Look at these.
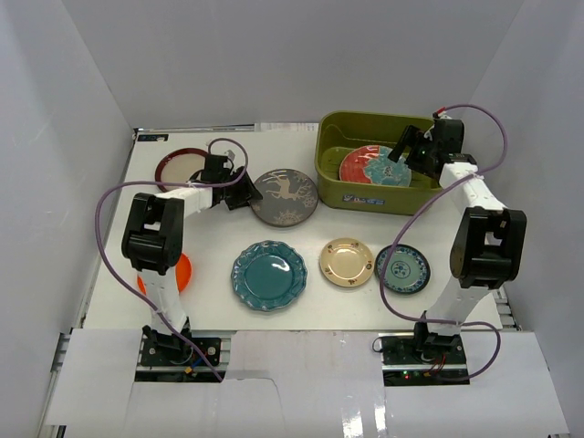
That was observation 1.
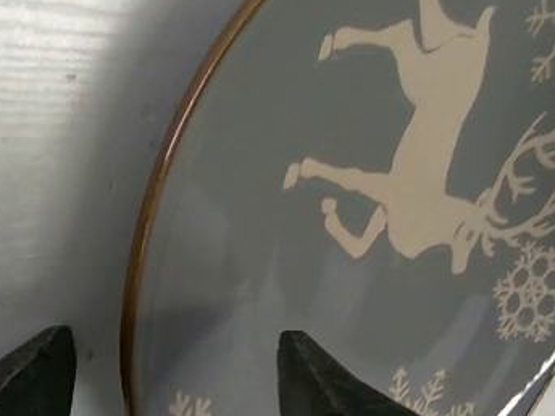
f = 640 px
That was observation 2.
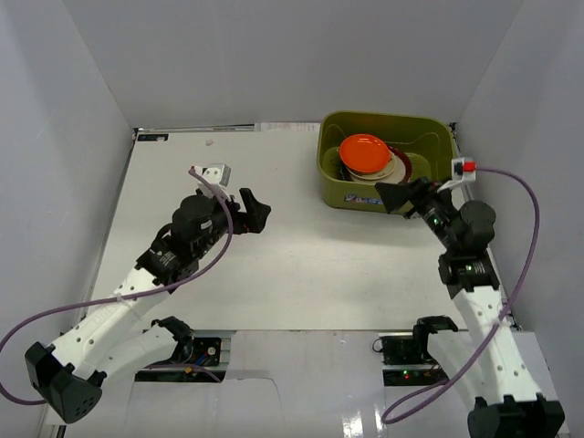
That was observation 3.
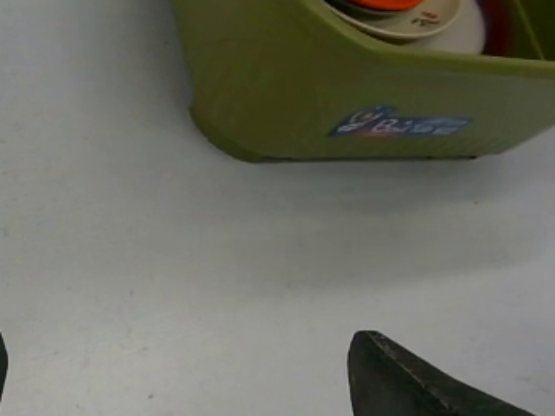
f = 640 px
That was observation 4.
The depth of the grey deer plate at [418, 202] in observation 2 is 212 mm.
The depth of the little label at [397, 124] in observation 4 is 471 mm.
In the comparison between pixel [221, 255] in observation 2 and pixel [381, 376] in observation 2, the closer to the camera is pixel [221, 255] in observation 2.
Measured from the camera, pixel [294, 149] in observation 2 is 169 mm away.
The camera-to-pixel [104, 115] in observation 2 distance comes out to 138 mm.
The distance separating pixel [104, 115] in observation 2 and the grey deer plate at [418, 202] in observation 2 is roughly 112 mm.
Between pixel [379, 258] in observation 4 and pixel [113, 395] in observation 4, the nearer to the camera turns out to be pixel [113, 395] in observation 4.
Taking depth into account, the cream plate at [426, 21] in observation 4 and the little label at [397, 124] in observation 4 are 102 mm apart.
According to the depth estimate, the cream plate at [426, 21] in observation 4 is 521 mm from the camera.
